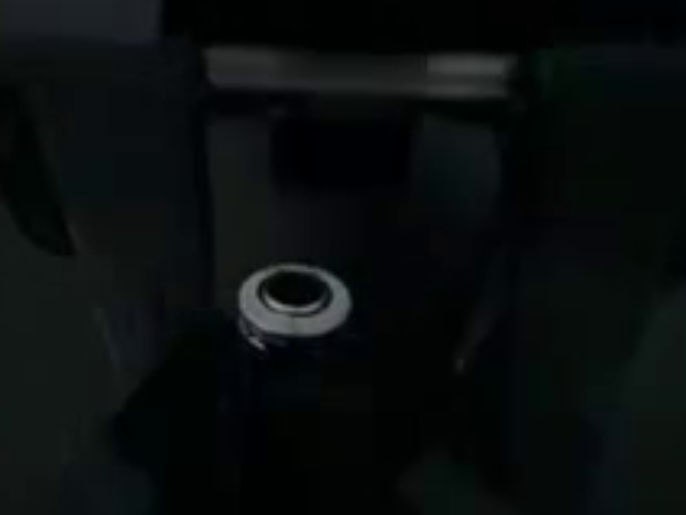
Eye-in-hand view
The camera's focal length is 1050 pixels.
The real-world distance between the surface at (499, 309) and the surface at (321, 95) is approximately 4 centimeters.
Along the camera's viewing axis, the surface at (499, 309) is 12 centimeters out.
From where the picture was taken, the surface at (496, 513) is about 7 centimeters away.
The camera sees the surface at (147, 315) at a depth of 12 centimeters.
